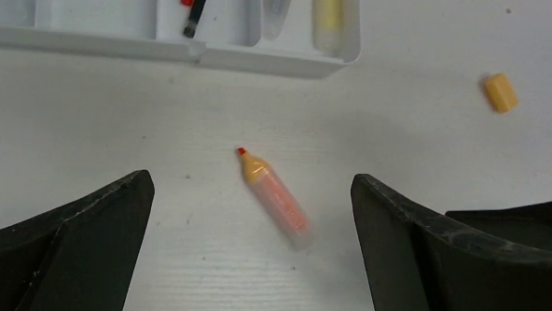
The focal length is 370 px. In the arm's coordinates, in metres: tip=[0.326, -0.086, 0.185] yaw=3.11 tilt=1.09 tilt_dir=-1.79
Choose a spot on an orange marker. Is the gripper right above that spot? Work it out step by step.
Orange marker: pixel (265, 183)
Spot straight below the gripper: (190, 191)
Gap right in the image ≈ 0.060 m
Gap up in the image ≈ 0.007 m
Image right, in the arm's axes = (cos(yaw), sin(yaw)) = (cos(3.11), sin(3.11)) = (-1.000, 0.032)
Image up, in the arm's axes = (-sin(yaw), cos(yaw)) = (-0.032, -1.000)
Move = gap right · image right + gap up · image up = 0.060 · (-1.000, 0.032) + 0.007 · (-0.032, -1.000) = (-0.060, -0.005) m
Target = tip + move = (0.326, -0.086) + (-0.060, -0.005) = (0.266, -0.091) m
Length of the move = √((-0.060)² + (-0.005)²) = 0.060 m
Lined up (within 0.02 m)? 0.060 ≥ 0.02, so no
